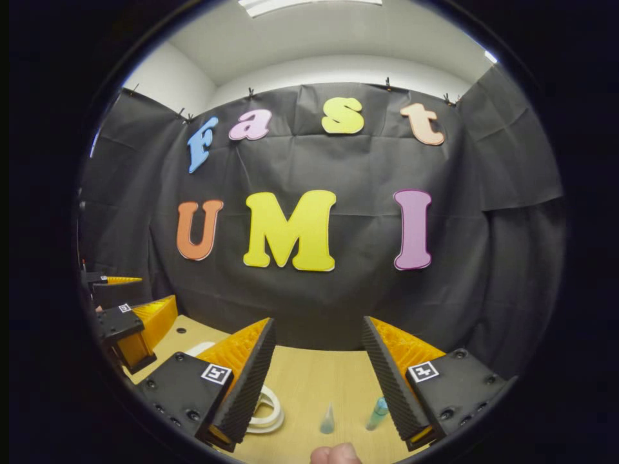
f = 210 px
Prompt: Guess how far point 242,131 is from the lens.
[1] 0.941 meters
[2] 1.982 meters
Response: [1] 0.941 meters

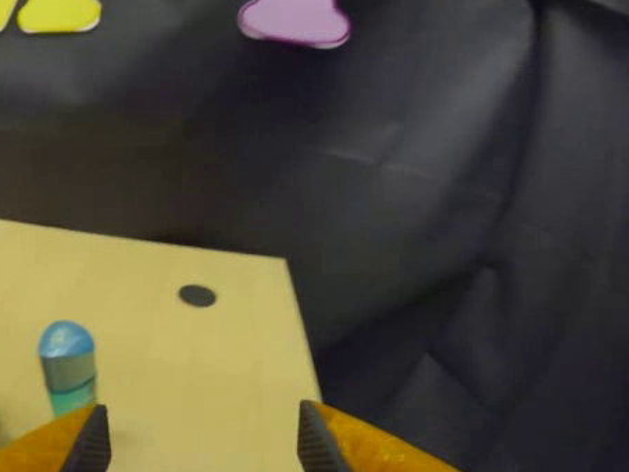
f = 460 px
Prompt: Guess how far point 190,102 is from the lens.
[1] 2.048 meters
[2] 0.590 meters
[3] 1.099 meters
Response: [2] 0.590 meters

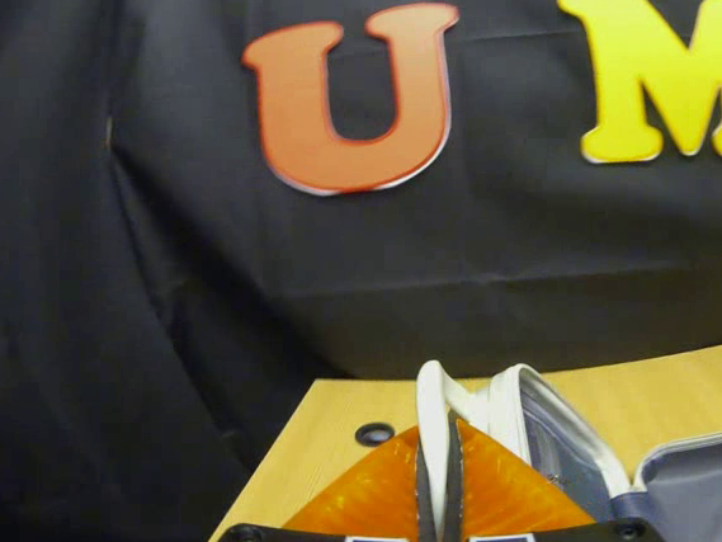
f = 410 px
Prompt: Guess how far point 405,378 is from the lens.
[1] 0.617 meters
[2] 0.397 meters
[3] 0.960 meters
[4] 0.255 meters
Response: [1] 0.617 meters

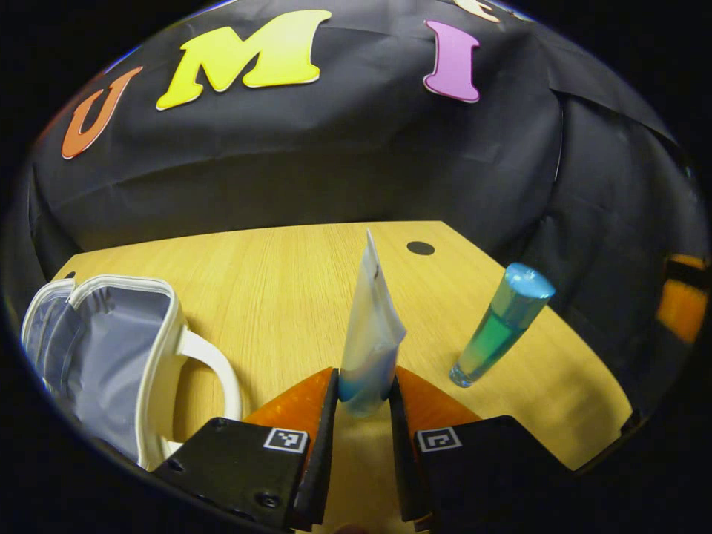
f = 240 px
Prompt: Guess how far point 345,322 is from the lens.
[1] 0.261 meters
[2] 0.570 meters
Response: [1] 0.261 meters

